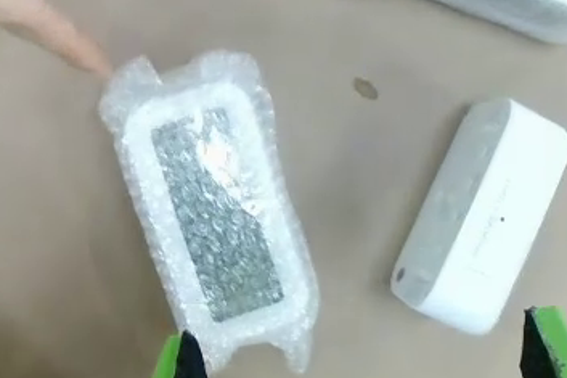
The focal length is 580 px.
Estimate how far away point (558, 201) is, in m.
0.41
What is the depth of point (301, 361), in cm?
32.8
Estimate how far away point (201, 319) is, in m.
0.30
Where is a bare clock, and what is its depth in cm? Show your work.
Position in the image: (484, 213)
Opposite edges: (433, 319), (531, 109)
Apparent size = sqrt((531 - 433)^2 + (319 - 109)^2) = 232 px
Real size: about 13.3 cm
Depth = focal length * real size / apparent size = 580 * 13.3 / 232 = 33.2 cm
